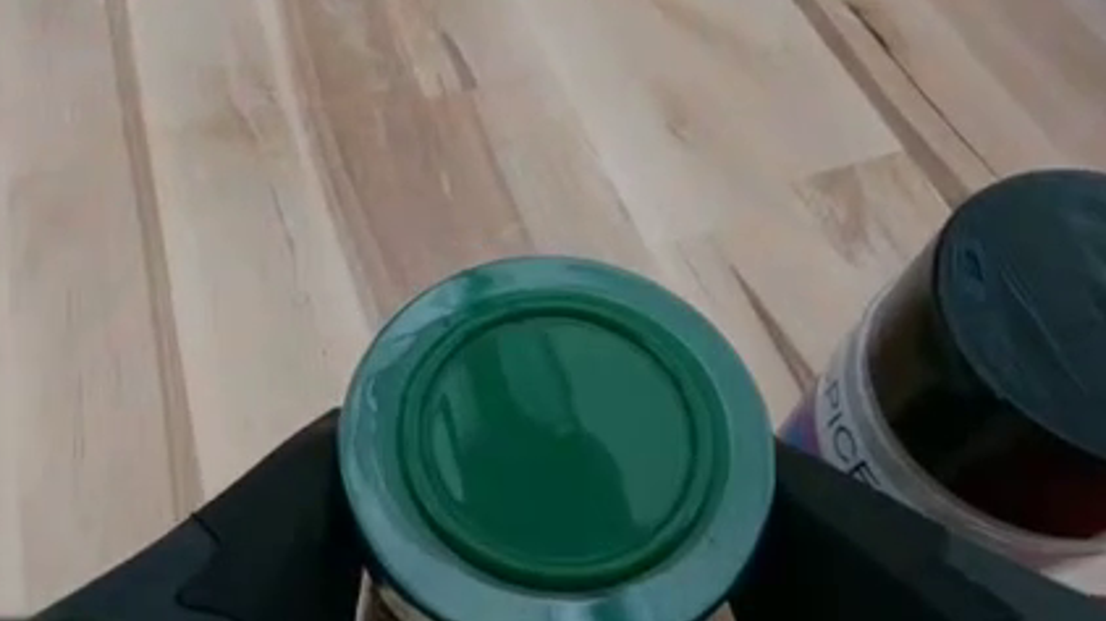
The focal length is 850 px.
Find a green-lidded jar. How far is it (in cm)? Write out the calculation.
Position in the image: (554, 459)
Endpoints: (355, 510), (766, 510)
Size in the image = 766 - 355 = 411 px
Physical size ≈ 4.0 cm
Distance = focal length × physical size / size in the image = 850 × 4.0 / 411 = 8.3 cm
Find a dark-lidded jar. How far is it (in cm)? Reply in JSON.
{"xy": [1094, 341], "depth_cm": 10.1}
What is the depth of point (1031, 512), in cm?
10.6
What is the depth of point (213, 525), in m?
0.073
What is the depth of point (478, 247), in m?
0.244
